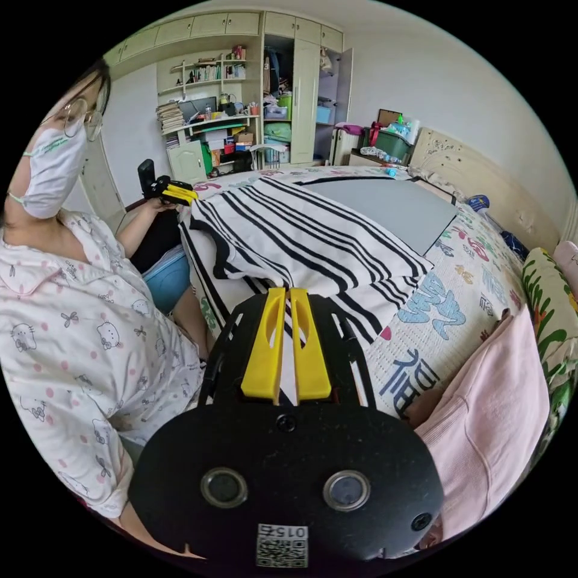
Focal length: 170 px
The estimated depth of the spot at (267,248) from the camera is 0.272 m.
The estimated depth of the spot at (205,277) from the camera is 0.245 m.
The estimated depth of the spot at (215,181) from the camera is 0.565 m.
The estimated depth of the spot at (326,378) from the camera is 0.063 m.
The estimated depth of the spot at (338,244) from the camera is 0.275 m.
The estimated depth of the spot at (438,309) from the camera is 0.226 m.
